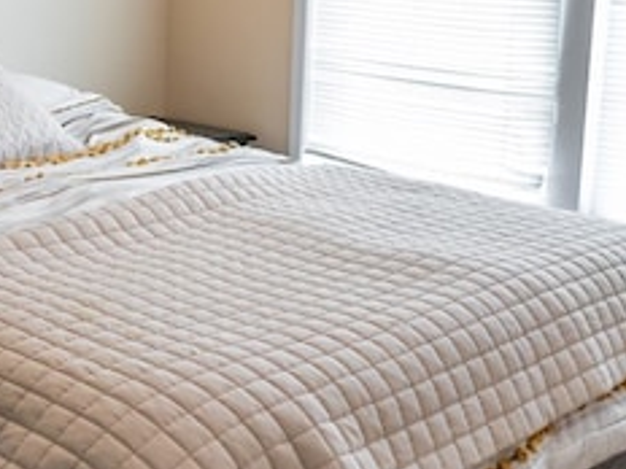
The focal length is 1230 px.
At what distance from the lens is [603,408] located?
224cm

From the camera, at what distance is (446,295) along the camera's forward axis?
6.80ft

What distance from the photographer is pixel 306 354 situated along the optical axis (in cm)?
180

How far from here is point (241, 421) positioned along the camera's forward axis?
1.61 meters

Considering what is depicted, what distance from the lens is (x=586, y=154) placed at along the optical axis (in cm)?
341

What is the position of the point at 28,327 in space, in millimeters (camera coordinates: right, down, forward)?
(-415, 138, 1781)

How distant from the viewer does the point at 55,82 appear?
11.6 feet

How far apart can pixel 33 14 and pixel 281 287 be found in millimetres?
1883

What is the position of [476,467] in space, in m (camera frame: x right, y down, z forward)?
(0.23, 0.34, 1.93)

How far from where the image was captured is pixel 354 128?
12.6 ft

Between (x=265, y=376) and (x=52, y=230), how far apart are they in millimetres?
685

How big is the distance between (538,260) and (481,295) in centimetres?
24

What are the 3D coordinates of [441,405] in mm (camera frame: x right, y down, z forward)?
(181, 248, 1882)

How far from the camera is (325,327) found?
190cm

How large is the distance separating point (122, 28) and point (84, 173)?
131 centimetres

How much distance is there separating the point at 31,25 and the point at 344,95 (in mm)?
984

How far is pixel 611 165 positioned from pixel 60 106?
1447 mm

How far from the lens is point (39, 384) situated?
1.64 metres
